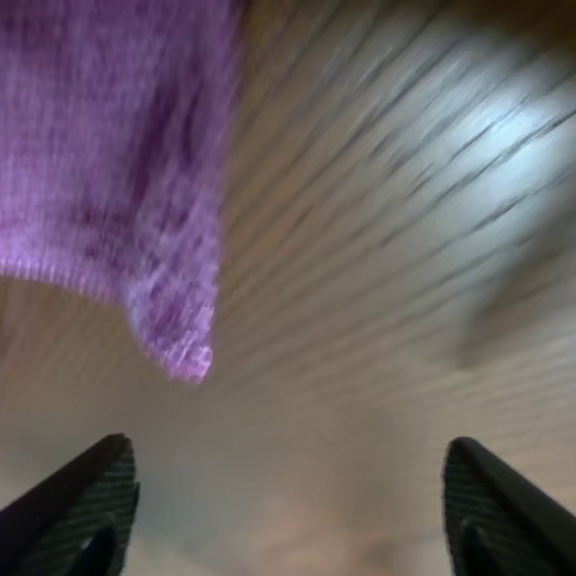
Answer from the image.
Say whether I should move up or down, in my camera's view, to point at the cloth at column 4, row 128. Reply in plain English.

In the camera picture, the jaws need to travel toward the cloth at column 4, row 128 by going up.

Need the left-right offset of the cloth at column 4, row 128 wrt the fingertips. Reply in plain English.

Seen from the wrist camera, the cloth at column 4, row 128 is offset from the fingertips by 4 cm to the left.

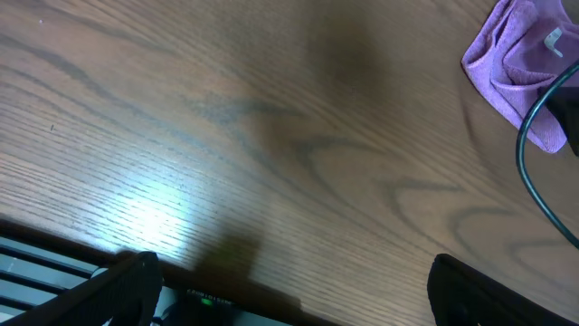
Say whether I should move up or down, in my camera's view, to point at the cloth at column 513, row 66. Reply in plain English.

In the camera picture, the jaws need to travel toward the cloth at column 513, row 66 by going up.

Need the left-right offset of the cloth at column 513, row 66 wrt the fingertips. Reply in plain English.

Seen from the wrist camera, the cloth at column 513, row 66 is offset from the fingertips by 26 cm to the right.

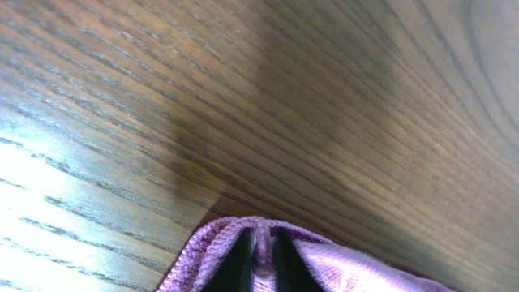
Say whether I should move up or down, in my camera's view, to point at the cloth at column 345, row 270. Reply in plain English.

In the camera picture, the jaws need to travel toward the cloth at column 345, row 270 by going down.

Need the left-right offset of the cloth at column 345, row 270 wrt the fingertips. Reply in plain English.

Seen from the wrist camera, the cloth at column 345, row 270 is offset from the fingertips by 5 cm to the right.

